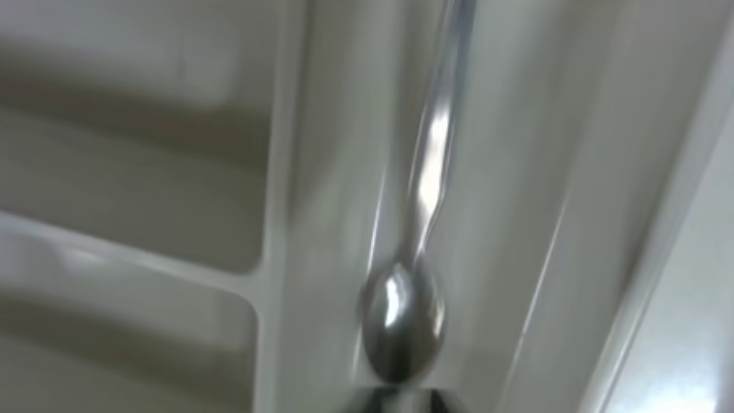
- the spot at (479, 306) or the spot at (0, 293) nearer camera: The spot at (479, 306)
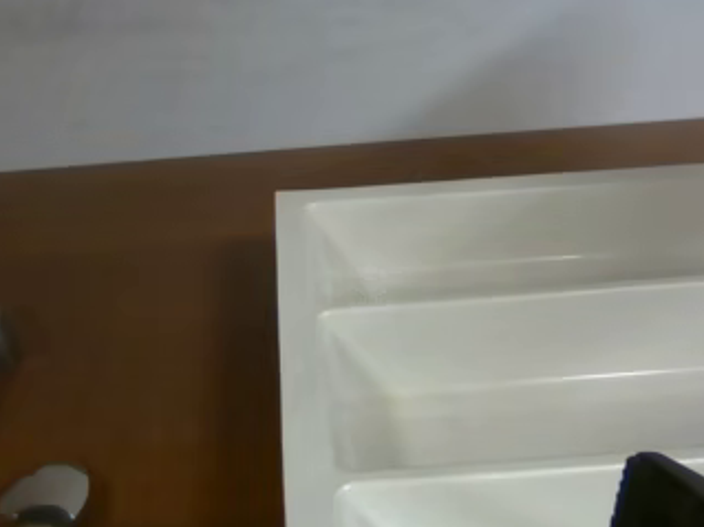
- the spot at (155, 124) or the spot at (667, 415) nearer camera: The spot at (667, 415)
